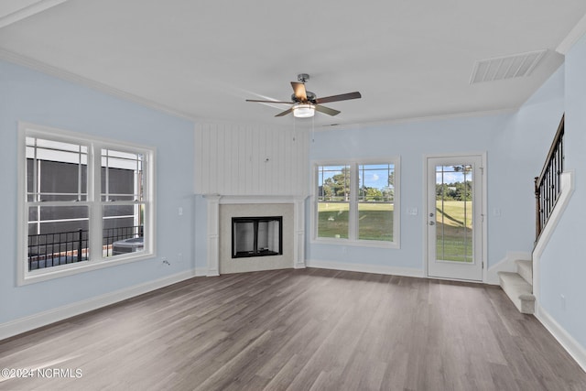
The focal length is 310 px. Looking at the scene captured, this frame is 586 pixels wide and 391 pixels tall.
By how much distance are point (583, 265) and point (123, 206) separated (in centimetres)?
524

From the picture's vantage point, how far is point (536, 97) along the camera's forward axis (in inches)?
178

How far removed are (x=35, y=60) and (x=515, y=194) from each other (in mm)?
6573

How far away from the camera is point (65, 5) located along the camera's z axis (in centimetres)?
234

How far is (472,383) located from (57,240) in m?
4.51

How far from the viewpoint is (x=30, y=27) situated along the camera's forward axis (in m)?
2.63

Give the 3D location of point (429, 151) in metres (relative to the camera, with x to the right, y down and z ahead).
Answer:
(2.40, -0.77, 5.44)

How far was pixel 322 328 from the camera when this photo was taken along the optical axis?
3.34 m

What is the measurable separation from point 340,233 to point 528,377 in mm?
3955

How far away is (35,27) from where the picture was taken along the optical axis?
2629 millimetres

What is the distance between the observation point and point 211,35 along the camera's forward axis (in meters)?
2.77

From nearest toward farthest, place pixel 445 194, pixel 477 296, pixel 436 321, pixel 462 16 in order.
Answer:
pixel 462 16 < pixel 436 321 < pixel 477 296 < pixel 445 194

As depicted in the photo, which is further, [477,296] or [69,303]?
[477,296]

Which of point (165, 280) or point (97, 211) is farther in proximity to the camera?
point (165, 280)

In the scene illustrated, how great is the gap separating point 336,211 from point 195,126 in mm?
3126

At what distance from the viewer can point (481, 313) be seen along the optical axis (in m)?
3.77

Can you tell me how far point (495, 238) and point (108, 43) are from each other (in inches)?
229

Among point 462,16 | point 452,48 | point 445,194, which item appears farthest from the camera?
point 445,194

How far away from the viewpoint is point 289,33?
2713 millimetres

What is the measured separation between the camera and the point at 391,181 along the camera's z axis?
5.82 m

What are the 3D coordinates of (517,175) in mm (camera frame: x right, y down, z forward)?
(3523, -316, 4867)

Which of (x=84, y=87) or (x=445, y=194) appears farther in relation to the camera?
(x=445, y=194)

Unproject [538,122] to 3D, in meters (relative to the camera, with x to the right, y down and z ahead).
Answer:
(3.74, -1.11, 4.72)
